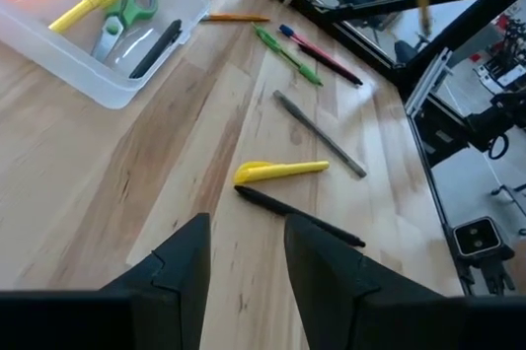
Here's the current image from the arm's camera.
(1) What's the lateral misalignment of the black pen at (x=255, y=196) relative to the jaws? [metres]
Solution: 0.016 m right
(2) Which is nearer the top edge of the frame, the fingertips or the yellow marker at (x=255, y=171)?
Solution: the yellow marker at (x=255, y=171)
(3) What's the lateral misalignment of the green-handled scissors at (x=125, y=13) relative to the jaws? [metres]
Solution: 0.106 m left
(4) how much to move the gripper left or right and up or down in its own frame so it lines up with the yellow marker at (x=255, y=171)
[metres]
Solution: 0.017 m right / 0.037 m down
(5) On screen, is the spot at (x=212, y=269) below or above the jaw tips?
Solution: below
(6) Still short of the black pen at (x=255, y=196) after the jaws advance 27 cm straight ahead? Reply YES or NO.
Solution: NO
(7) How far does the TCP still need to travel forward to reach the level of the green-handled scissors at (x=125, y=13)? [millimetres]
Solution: 248 mm
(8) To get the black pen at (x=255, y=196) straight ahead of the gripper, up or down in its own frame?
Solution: down
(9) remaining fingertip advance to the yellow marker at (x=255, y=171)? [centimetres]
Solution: 16.9 cm
